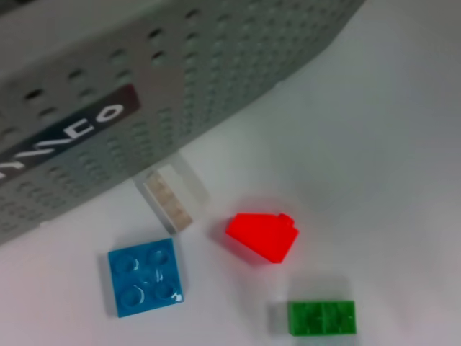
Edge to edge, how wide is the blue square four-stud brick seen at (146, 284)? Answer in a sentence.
The real-world width of the blue square four-stud brick seen at (146, 284) is close to 3.0 centimetres.
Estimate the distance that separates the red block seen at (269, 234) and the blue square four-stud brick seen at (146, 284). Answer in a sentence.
The real-world distance between the red block seen at (269, 234) and the blue square four-stud brick seen at (146, 284) is approximately 6.3 centimetres.
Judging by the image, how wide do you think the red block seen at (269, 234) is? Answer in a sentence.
The real width of the red block seen at (269, 234) is roughly 2.0 centimetres.
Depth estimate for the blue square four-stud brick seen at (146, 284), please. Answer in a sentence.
From the look of it, the blue square four-stud brick seen at (146, 284) is 20.8 centimetres from the camera.
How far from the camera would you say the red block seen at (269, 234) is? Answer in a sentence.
The red block seen at (269, 234) appears at a camera distance of 21.3 centimetres.
